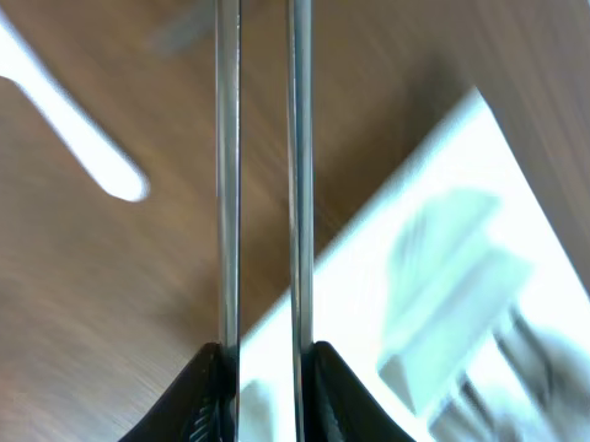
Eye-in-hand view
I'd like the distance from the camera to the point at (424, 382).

Estimated at 36.2 cm.

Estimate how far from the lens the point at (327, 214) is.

Roughly 33.4 cm from the viewpoint.

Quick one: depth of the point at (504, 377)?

43.3 cm.

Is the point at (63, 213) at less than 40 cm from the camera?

Yes.

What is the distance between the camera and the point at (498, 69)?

It's roughly 40.5 cm from the lens.

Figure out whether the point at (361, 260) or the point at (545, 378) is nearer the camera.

The point at (361, 260) is in front.

